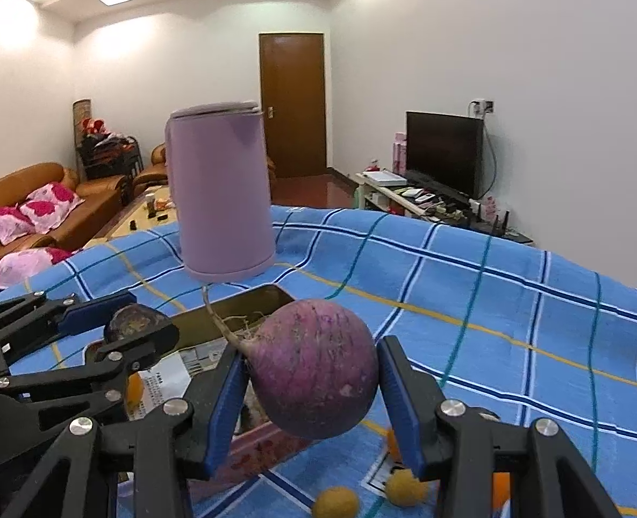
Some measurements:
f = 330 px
How far is point 205,210 from where the picture was taken?
(A) 26.5 cm
(B) 38.9 cm
Answer: B
I'd like the distance from the camera to point 224,481.
(A) 51.4 cm
(B) 89.7 cm
(C) 16.9 cm
(D) 29.5 cm
Answer: C
which of point 451,430 and point 272,449 does the camera see from farther away
(A) point 451,430
(B) point 272,449
Answer: B
Which one is more distant from the lens: point 127,332 or point 258,10?
(A) point 258,10
(B) point 127,332
Answer: A
Let me know the depth of point 387,385.
(A) 14.1 cm
(B) 20.4 cm
(C) 9.8 cm
Answer: C
How long would a straight line from point 387,385 to point 272,449 be?
(A) 8.6 cm
(B) 5.7 cm
(C) 12.9 cm
Answer: C
